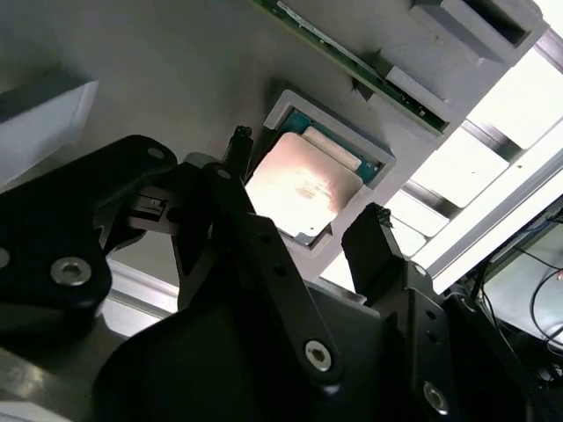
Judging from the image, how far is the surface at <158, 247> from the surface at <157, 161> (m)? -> 0.104 m
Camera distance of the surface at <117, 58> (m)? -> 0.140 m
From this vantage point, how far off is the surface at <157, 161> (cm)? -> 9.9 cm
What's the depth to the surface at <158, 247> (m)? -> 0.192 m
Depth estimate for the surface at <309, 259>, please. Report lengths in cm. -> 19.4 cm
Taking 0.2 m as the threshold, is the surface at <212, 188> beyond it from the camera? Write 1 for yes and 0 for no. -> 0
